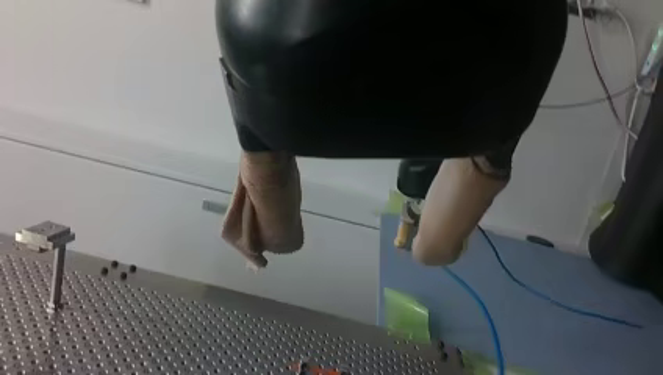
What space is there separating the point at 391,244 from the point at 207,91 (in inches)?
27.63

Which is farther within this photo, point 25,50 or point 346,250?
point 25,50

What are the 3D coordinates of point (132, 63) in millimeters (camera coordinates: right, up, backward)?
(-575, 390, -1338)

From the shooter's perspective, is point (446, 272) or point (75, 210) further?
point (75, 210)

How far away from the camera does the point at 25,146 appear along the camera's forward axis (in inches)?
45.75

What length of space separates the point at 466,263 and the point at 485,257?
2.85 inches

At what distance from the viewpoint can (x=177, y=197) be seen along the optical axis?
1183mm

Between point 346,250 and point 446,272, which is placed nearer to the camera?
point 446,272

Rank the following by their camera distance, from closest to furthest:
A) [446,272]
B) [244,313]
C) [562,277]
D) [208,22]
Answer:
[244,313], [446,272], [562,277], [208,22]

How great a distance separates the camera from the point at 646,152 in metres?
1.117

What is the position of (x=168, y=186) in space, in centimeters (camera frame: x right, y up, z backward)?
(-41.8, 3.8, -117.7)

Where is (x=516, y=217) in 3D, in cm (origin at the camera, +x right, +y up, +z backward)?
(52.0, -4.6, -137.6)

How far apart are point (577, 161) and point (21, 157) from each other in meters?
1.457

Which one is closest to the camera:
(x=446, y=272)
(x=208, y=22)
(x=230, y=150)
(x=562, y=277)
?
(x=446, y=272)

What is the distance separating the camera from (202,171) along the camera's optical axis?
1255mm

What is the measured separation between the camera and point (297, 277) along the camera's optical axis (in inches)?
47.49

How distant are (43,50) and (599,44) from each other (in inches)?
59.96

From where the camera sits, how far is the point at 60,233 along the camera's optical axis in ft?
1.804

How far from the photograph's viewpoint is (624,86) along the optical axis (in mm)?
1283

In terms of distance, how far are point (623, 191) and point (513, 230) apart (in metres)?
0.297

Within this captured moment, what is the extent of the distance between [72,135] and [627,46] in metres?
1.508

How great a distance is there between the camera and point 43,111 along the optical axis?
1.375m

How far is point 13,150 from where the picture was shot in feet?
3.823
